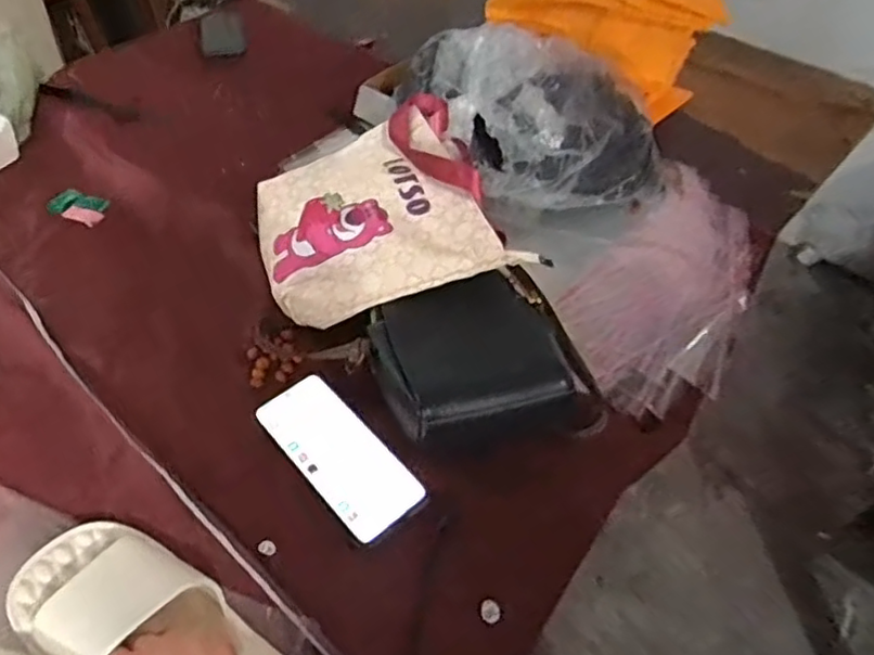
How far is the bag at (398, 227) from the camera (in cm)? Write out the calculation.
Opposite edges: (271, 296), (479, 178)
True size across the line of sight ≈ 26.0 cm
Size in the image = √((479 − 271)² + (296 − 178)²) = 239 px
Focal length ≈ 690 px
Distance from the camera = focal length × true size ÷ size in the image = 690 × 26.0 ÷ 239 = 75.1 cm
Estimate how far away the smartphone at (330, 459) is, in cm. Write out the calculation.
Opposite edges: (284, 390), (396, 523)
True size across the line of sight ≈ 15.1 cm
Size in the image = √((396 − 284)² + (523 − 390)²) = 174 px
Distance from the camera = focal length × true size ÷ size in the image = 690 × 15.1 ÷ 174 = 59.9 cm
